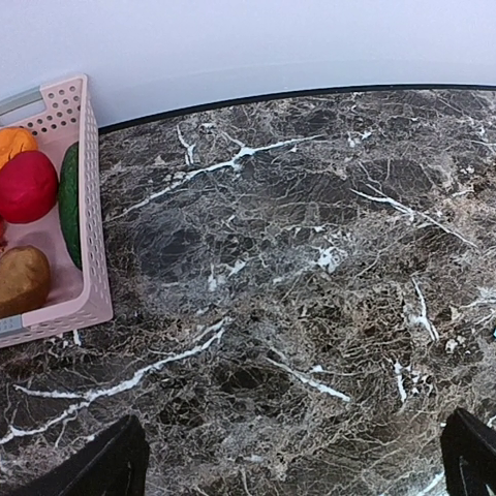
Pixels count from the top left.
- Given the gripper's current pointing direction, how far ahead of the fingertips is the pink slotted basket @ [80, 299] in cm?
= 13.2
- How far must I translate sideways so my jaws align with the pink slotted basket in cm?
= left: 15.7
